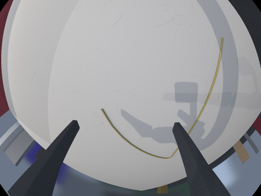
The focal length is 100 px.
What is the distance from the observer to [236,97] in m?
0.14

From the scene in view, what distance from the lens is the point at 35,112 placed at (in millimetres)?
234

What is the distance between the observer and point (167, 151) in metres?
0.23

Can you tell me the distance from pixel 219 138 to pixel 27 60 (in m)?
0.63

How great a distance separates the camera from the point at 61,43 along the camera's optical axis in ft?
0.44

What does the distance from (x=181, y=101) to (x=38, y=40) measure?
1.141 ft

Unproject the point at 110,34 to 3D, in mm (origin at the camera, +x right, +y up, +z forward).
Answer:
(-31, 98, 125)

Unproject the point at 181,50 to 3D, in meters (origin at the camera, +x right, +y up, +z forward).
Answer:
(0.079, 0.073, 0.124)

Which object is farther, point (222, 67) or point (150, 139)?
point (150, 139)

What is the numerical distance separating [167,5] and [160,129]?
235 mm

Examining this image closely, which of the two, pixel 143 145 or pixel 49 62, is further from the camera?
pixel 143 145

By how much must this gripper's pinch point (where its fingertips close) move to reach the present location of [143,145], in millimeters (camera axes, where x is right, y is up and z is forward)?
(38, -88, 127)

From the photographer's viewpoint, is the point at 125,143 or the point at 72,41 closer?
the point at 72,41

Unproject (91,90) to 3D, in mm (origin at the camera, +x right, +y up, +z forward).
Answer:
(-72, 14, 171)

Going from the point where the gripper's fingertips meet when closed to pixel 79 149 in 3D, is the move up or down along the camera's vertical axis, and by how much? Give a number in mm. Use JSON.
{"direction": "down", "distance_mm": 150}

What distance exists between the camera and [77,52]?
0.14 metres

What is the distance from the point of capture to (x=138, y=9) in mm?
103

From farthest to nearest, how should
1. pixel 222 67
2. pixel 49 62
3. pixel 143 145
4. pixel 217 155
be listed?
pixel 217 155 > pixel 143 145 > pixel 49 62 > pixel 222 67

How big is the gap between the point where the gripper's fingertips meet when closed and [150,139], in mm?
144

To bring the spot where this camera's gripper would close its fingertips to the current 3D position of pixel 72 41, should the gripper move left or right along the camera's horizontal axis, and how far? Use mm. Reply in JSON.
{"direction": "left", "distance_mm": 97}

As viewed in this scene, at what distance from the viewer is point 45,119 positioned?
0.780 feet

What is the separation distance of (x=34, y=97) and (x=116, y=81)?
29.2 cm

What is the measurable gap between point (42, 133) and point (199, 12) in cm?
64.0

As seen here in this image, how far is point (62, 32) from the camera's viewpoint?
0.12 meters

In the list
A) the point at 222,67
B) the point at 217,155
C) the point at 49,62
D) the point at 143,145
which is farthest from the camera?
the point at 217,155

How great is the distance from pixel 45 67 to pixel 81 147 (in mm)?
264

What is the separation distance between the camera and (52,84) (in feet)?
0.57
